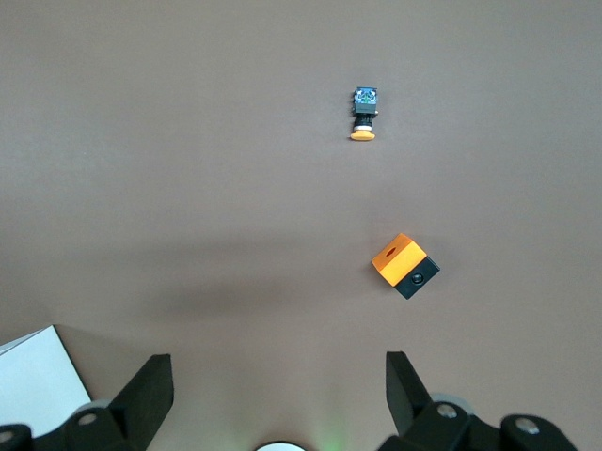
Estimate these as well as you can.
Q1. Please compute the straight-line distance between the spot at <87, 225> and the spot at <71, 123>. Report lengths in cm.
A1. 17.3 cm

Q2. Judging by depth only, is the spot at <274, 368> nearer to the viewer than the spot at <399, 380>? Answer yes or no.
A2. no

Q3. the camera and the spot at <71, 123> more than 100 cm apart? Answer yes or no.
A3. no

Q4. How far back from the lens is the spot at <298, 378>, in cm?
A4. 67.5 cm

